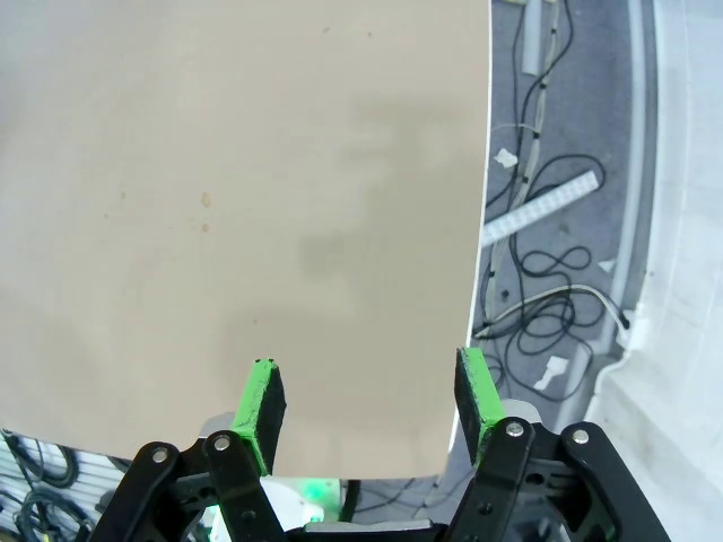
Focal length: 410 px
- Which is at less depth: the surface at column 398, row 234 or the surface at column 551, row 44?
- the surface at column 398, row 234
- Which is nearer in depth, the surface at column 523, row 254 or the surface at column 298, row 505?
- the surface at column 298, row 505
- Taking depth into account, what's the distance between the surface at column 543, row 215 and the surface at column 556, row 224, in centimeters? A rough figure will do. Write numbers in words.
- six centimetres
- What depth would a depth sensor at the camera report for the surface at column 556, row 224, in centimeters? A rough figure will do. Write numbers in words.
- one hundred twenty-six centimetres
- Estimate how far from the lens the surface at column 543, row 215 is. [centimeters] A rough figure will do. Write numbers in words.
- one hundred twenty-five centimetres
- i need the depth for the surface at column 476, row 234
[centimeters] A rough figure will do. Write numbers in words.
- thirty-three centimetres
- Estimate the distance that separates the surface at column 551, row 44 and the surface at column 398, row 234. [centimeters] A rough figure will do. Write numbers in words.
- one hundred twenty centimetres
